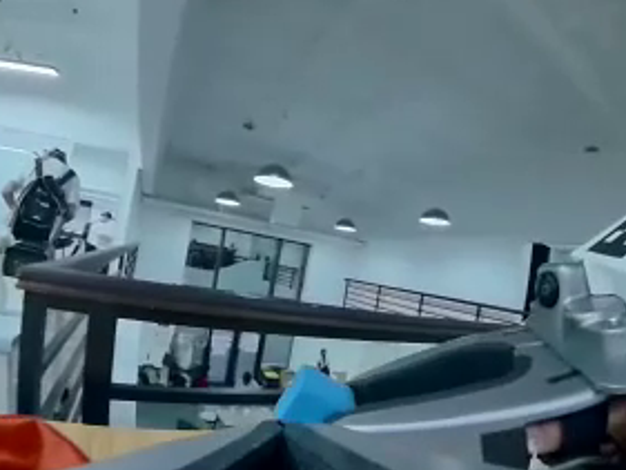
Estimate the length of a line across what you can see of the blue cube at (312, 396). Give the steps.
Physical size ≈ 3.4 cm
Edge pixels: (279, 396), (353, 396)
Apparent size = 353 - 279 = 74 px
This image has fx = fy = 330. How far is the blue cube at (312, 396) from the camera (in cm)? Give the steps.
Depth = focal length × physical size / apparent size = 330 × 3.4 / 74 = 15.2 cm
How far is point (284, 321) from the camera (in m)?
0.787
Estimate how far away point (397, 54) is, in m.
3.041
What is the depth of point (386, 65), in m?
3.262
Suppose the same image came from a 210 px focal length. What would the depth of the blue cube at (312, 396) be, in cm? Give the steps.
Depth = focal length × physical size / apparent size = 210 × 3.4 / 74 = 9.6 cm
